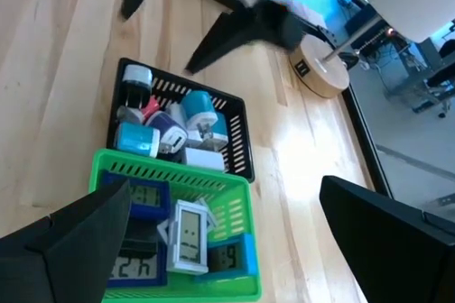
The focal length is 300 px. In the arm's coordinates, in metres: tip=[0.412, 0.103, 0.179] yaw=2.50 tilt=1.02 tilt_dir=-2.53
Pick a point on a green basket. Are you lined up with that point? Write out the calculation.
Green basket: at (222, 188)
Where the gripper would land, going straight down: (122, 272)
Gap right in the image ≈ 0.084 m
Gap up in the image ≈ 0.084 m
Image right, in the arm's axes = (cos(yaw), sin(yaw)) = (cos(2.50), sin(2.50)) = (-0.801, 0.598)
Image up, in the arm's axes = (-sin(yaw), cos(yaw)) = (-0.598, -0.801)
Move = gap right * image right + gap up * image up = 0.084 * (-0.801, 0.598) + 0.084 * (-0.598, -0.801) = (-0.118, -0.017) m
New position = tip + move = (0.412, 0.103) + (-0.118, -0.017) = (0.294, 0.086) m
Length of the move = sqrt((-0.118)^2 + (-0.017)^2) = 0.119 m
Lined up (within 0.02 m)? 0.119 >= 0.02, so no
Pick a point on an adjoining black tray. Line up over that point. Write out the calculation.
Adjoining black tray: at (172, 87)
Where the gripper would land, going straight down: (122, 272)
Gap right in the image ≈ 0.021 m
Gap up in the image ≈ 0.194 m
Image right, in the arm's axes = (cos(yaw), sin(yaw)) = (cos(2.50), sin(2.50)) = (-0.801, 0.598)
Image up, in the arm's axes = (-sin(yaw), cos(yaw)) = (-0.598, -0.801)
Move = gap right * image right + gap up * image up = 0.021 * (-0.801, 0.598) + 0.194 * (-0.598, -0.801) = (-0.133, -0.143) m
New position = tip + move = (0.412, 0.103) + (-0.133, -0.143) = (0.279, -0.040) m
Length of the move = sqrt((-0.133)^2 + (-0.143)^2) = 0.195 m
Already lined up (within 0.02 m)? 0.195 >= 0.02, so no
